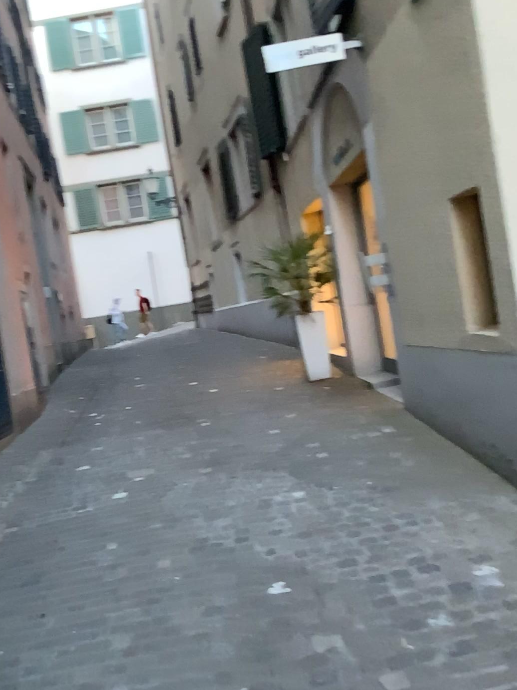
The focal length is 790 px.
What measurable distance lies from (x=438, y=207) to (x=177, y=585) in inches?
95.2

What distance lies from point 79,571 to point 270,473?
1497 mm

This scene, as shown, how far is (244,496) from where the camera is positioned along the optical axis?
15.0 ft

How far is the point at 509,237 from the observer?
143 inches

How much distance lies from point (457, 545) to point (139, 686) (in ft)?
4.87

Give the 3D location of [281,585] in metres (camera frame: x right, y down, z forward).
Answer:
(0.10, 0.99, 3.27)

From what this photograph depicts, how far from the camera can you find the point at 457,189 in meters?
4.05

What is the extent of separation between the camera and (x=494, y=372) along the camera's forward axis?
3.94 meters

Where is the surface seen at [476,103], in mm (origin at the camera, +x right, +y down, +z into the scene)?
(997, -1107, 3630)

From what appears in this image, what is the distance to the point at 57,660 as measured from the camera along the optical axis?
2916 millimetres

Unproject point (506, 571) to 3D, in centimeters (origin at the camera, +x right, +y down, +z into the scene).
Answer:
(96, 87, 309)

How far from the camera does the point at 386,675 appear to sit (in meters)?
2.51

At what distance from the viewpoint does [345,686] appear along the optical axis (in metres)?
2.48

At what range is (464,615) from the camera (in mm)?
2798

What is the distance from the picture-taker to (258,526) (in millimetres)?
4023

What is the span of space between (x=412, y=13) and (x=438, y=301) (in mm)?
1597
